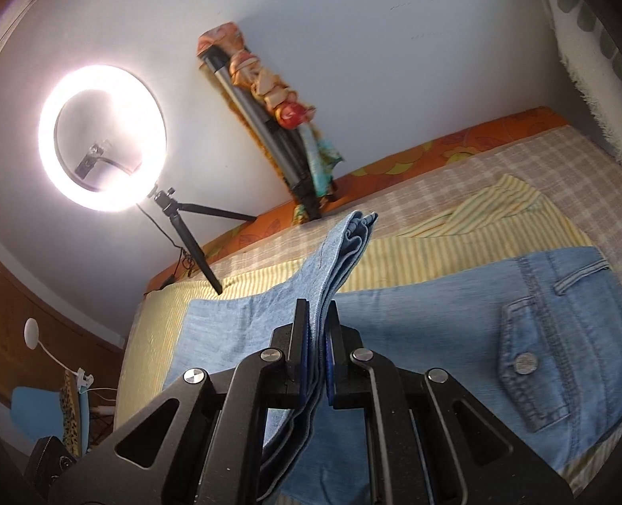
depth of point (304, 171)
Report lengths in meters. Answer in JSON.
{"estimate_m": 0.334}
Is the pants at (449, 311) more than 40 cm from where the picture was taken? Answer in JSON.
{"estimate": false}
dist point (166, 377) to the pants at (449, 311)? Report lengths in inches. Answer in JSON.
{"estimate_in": 18.4}
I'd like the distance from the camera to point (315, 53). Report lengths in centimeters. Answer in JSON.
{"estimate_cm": 25.8}
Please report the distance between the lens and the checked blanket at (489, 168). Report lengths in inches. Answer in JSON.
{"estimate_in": 10.8}
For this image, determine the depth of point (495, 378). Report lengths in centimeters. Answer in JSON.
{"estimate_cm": 13.3}
